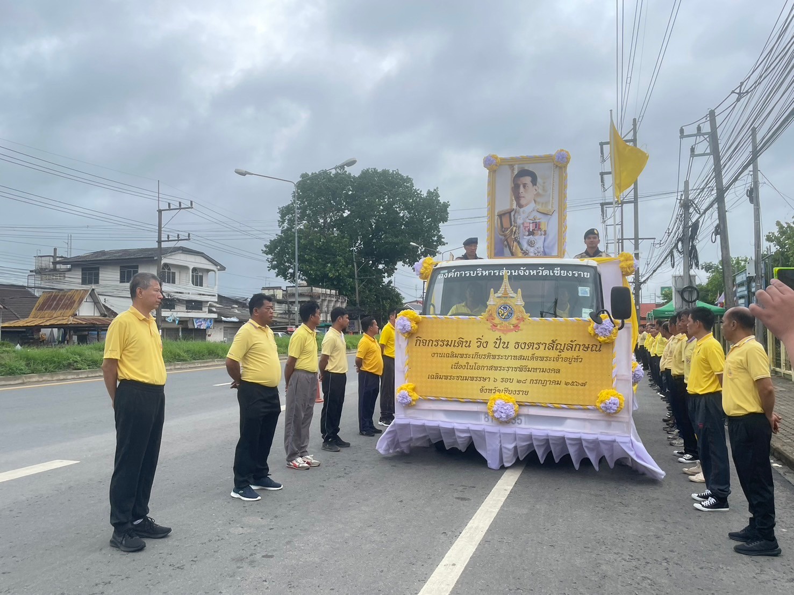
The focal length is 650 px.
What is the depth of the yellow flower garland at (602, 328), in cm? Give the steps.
Edge pixels: (593, 321), (611, 342)
True span ≈ 28.1 cm
Apparent span = sqrt((611 - 593)^2 + (342 - 321)^2) = 28 px
Depth = focal length * true span / apparent span = 650 * 28.1 / 28 = 652.3 cm
